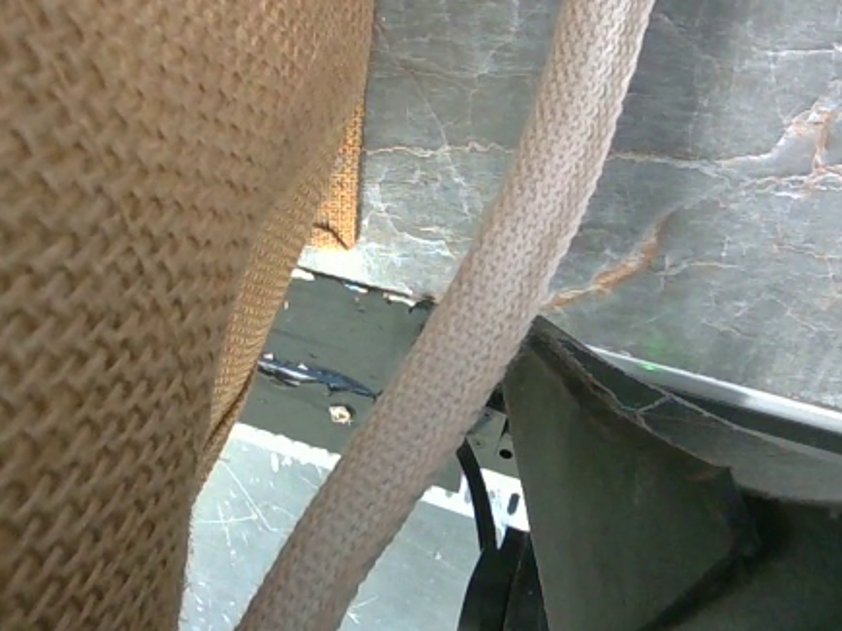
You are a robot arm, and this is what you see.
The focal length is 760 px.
[request] By how much, and which way, is the whitish handle near <544, 167> off to the side of the gripper? Reply in plain English.
[reply] For the fingers to line up with the whitish handle near <544, 167>, the hand should shift 3.2 cm to the right.
